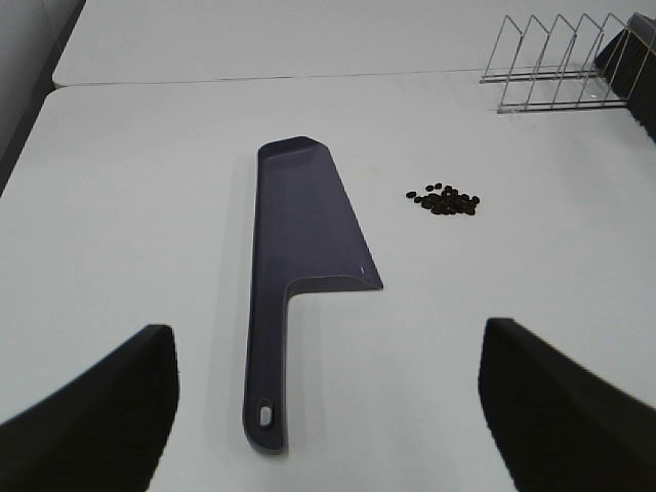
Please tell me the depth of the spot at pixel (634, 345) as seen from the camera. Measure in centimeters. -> It's about 41.6 cm away.
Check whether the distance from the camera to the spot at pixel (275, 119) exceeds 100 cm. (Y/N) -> N.
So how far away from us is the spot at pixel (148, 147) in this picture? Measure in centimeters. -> Maybe 56.5 cm.
